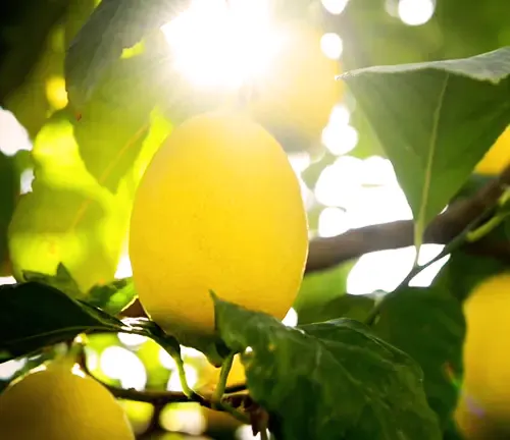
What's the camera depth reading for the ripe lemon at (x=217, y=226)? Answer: 351 mm
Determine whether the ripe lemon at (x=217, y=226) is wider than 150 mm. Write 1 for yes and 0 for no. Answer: 0
